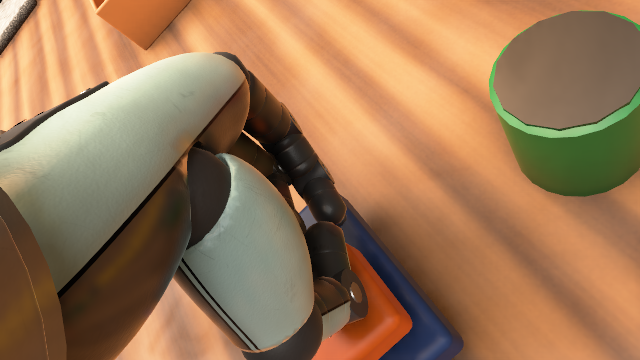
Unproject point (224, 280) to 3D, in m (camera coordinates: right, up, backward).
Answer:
(-0.020, -0.021, -0.092)

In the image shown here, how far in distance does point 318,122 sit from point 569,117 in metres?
0.16

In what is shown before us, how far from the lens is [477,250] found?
195mm

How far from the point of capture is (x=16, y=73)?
1.969 ft

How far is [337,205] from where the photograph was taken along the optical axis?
0.571 ft

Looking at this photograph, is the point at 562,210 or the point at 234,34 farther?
the point at 234,34

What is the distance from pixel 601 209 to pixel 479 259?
5.1 cm

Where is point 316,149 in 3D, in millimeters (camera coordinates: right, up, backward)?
(-2, 18, -267)

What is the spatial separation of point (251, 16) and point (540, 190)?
0.861ft

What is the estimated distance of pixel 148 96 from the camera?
9.0cm

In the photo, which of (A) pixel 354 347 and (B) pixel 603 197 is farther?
(B) pixel 603 197

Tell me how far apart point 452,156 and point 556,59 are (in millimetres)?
75

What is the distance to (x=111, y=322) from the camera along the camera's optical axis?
0.07 meters

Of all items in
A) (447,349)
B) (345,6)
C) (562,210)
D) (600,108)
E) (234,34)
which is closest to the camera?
(600,108)

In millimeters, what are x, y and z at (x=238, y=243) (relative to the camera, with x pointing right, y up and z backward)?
(-16, -13, -90)

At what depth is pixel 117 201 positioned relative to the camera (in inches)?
2.65

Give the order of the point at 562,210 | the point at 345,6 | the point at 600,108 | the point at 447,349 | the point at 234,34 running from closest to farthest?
the point at 600,108, the point at 447,349, the point at 562,210, the point at 345,6, the point at 234,34

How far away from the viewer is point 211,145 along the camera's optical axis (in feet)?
0.32

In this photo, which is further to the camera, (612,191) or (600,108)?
(612,191)

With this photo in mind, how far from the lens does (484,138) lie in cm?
21.4

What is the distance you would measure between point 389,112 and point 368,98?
0.02 m

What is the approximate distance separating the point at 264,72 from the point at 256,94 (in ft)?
0.60

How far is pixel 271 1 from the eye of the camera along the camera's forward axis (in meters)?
0.35
